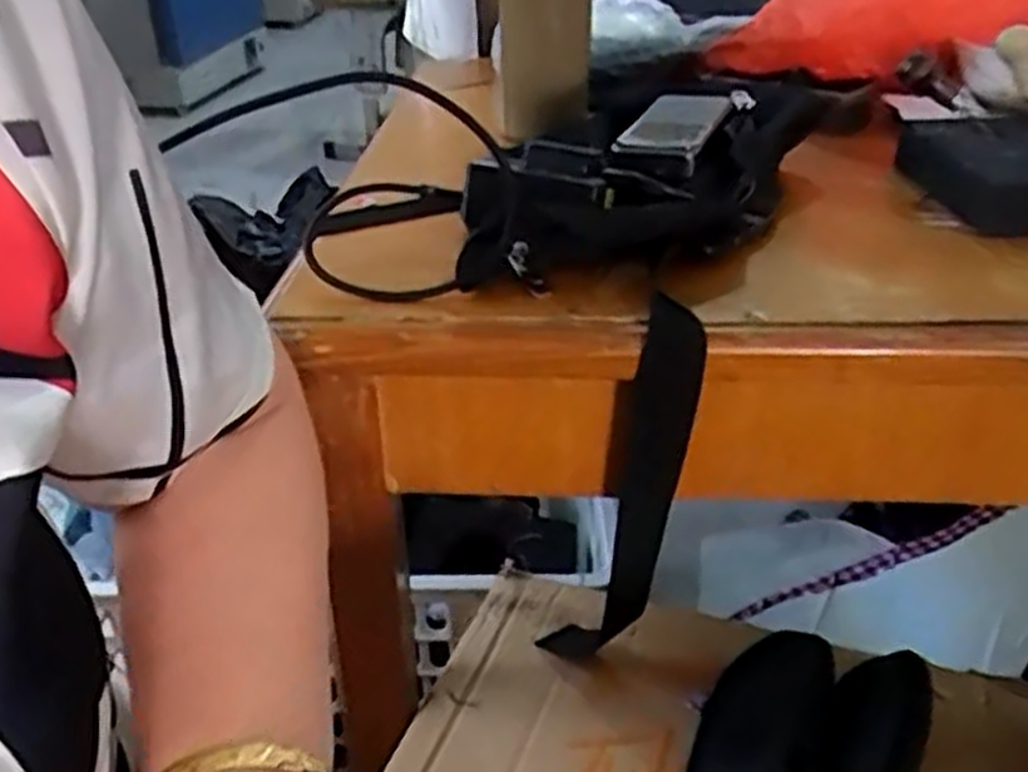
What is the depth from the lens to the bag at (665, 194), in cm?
58.5
